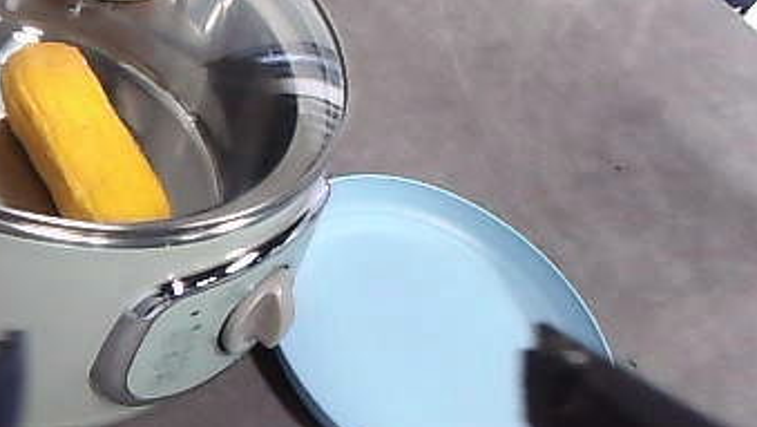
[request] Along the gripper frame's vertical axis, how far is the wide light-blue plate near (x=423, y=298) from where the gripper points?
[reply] down: 190 mm
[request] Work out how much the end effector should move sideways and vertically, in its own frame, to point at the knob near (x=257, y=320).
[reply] left: 8 mm; down: 122 mm
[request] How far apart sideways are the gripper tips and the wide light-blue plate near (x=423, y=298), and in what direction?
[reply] right: 78 mm
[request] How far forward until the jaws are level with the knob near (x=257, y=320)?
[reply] approx. 225 mm
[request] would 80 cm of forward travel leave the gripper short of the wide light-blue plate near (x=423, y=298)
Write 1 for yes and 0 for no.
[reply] 0
